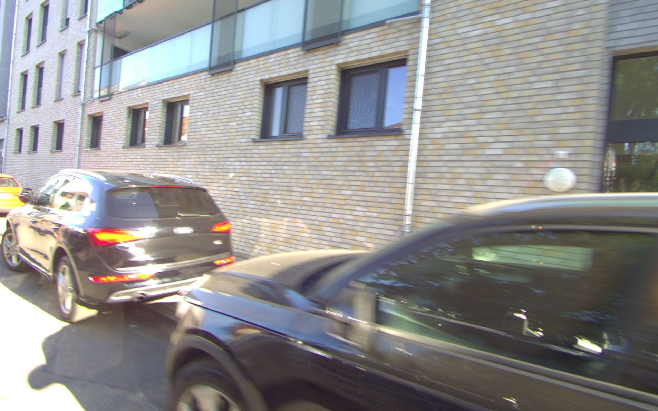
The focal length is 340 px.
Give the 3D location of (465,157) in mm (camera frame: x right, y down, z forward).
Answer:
(1904, -634, 4756)

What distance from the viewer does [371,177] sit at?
18.4 feet

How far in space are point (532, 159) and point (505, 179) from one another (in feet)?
1.25

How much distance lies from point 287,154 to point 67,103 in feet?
41.6

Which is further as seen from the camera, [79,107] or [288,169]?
[79,107]

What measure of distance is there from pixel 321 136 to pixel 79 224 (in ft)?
12.8

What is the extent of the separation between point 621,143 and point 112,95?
1345 centimetres

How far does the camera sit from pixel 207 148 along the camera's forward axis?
8327 millimetres

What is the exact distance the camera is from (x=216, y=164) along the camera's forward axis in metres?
8.04

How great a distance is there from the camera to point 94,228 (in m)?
3.48

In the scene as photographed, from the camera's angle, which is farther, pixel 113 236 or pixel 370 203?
pixel 370 203

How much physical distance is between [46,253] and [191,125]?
4.12 meters

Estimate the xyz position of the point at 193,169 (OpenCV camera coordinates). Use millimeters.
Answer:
(-3423, -863, 8614)

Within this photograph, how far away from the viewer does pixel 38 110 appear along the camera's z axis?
16271 mm

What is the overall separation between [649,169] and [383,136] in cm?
411

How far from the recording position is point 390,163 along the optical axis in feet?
17.8

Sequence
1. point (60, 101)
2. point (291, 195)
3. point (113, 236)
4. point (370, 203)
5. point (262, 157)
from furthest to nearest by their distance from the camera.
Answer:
1. point (60, 101)
2. point (262, 157)
3. point (291, 195)
4. point (370, 203)
5. point (113, 236)

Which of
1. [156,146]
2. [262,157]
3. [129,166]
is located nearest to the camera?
[262,157]

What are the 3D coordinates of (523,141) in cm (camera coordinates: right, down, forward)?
(249, -79, 437)

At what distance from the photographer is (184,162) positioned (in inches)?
349

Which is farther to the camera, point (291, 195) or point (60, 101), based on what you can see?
point (60, 101)

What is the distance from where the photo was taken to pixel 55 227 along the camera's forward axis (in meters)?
3.86

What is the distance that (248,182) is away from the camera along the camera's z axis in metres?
7.37
